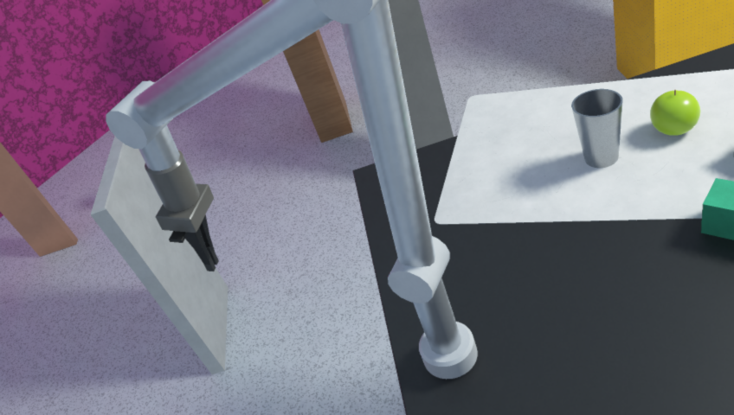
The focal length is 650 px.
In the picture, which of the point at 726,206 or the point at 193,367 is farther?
the point at 193,367

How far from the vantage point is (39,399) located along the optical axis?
233.7 cm

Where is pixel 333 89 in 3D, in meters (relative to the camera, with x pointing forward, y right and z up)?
(2.889, -0.147, 0.522)

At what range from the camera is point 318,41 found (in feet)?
9.002

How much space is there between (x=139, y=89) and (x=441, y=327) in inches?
17.90

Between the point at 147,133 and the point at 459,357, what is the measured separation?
0.463m

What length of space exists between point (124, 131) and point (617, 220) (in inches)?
27.14

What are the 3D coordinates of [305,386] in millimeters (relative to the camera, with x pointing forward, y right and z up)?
(2031, -189, -557)

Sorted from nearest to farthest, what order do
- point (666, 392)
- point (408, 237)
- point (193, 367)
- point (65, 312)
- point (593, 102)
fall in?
point (408, 237) → point (666, 392) → point (593, 102) → point (193, 367) → point (65, 312)

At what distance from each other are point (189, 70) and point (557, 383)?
21.99 inches

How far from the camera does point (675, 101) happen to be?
1.021 metres

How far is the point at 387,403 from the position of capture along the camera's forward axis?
6.237 feet

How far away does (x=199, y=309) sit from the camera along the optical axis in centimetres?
212.9

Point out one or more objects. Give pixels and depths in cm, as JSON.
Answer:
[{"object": "cup", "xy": [599, 128], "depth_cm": 99.5}]

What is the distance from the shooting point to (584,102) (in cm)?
104.1

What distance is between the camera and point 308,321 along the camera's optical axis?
87.97 inches

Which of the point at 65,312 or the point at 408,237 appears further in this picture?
the point at 65,312

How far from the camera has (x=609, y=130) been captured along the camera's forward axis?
39.33 inches
